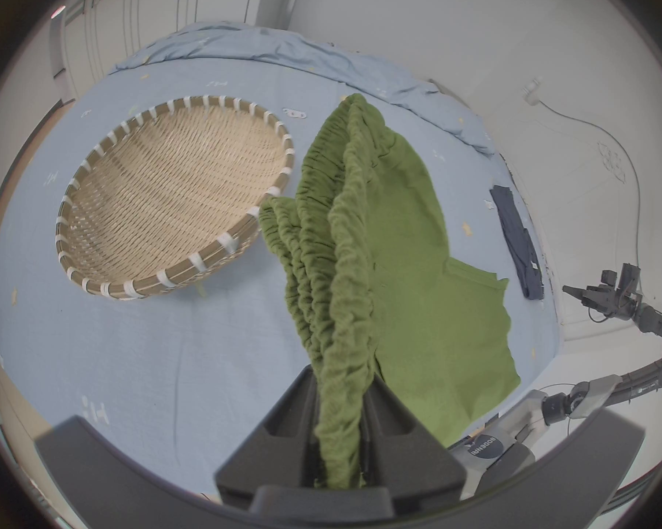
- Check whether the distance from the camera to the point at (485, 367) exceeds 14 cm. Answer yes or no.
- yes
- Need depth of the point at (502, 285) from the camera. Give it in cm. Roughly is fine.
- approx. 35 cm
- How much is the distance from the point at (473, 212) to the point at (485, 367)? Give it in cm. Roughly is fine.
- approx. 38 cm
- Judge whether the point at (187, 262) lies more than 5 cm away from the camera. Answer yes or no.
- yes
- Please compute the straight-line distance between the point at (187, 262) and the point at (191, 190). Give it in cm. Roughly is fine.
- approx. 17 cm
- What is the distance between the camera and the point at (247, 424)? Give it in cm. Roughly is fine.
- approx. 15 cm
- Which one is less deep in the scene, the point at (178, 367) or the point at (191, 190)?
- the point at (178, 367)
